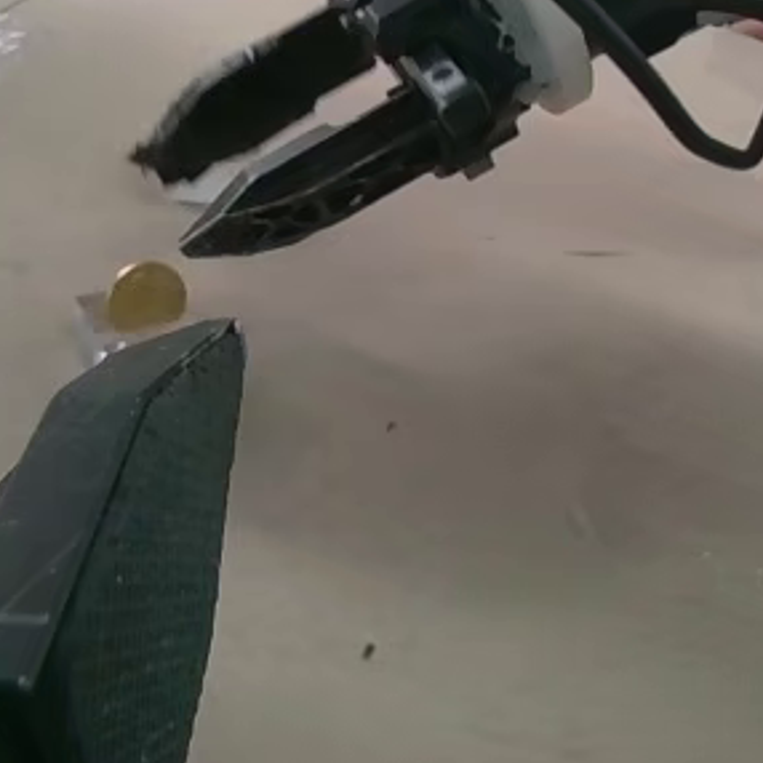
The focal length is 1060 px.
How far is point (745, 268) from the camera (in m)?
0.42
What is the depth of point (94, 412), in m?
0.08
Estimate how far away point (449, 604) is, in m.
0.27
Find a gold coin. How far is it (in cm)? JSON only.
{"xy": [148, 297], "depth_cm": 29.9}
